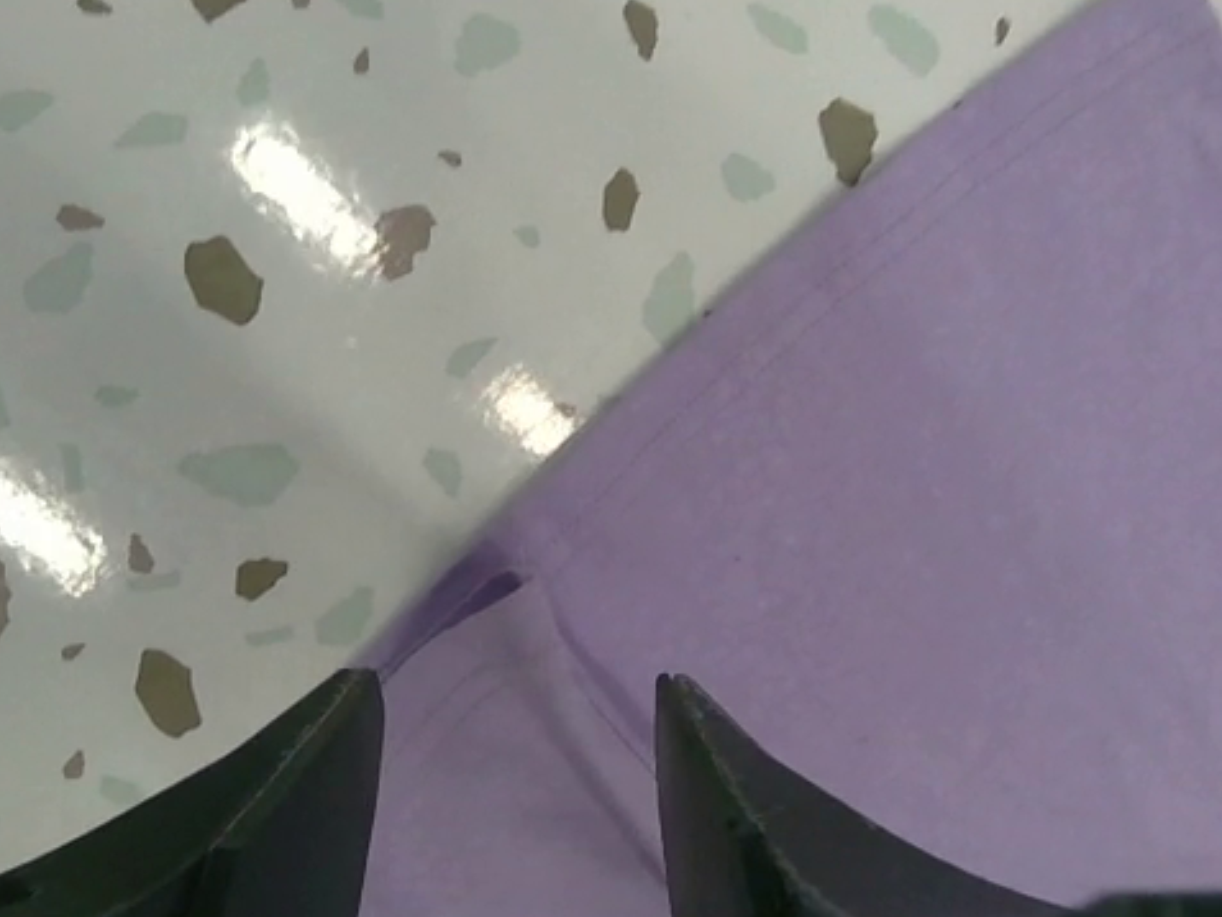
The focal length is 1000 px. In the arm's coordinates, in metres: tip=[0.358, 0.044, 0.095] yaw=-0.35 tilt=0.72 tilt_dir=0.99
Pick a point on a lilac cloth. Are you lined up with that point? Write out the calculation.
Lilac cloth: at (990, 500)
Going straight down, the gripper lands at: (454, 579)
Error right in the image ≈ 0.140 m
Error up in the image ≈ 0.016 m
Image right, in the arm's axes = (cos(yaw), sin(yaw)) = (cos(-0.35), sin(-0.35)) = (0.939, -0.343)
Image up, in the arm's axes = (-sin(yaw), cos(yaw)) = (0.343, 0.939)
Move = error right * image right + error up * image up = 0.140 * (0.939, -0.343) + 0.016 * (0.343, 0.939) = (0.137, -0.033) m
Target = tip + move = (0.358, 0.044) + (0.137, -0.033) = (0.495, 0.011) m
Distance to move = sqrt(0.137^2 + (-0.033)^2) = 0.141 m
Lined up (within 0.02 m)? 0.141 >= 0.02, so no
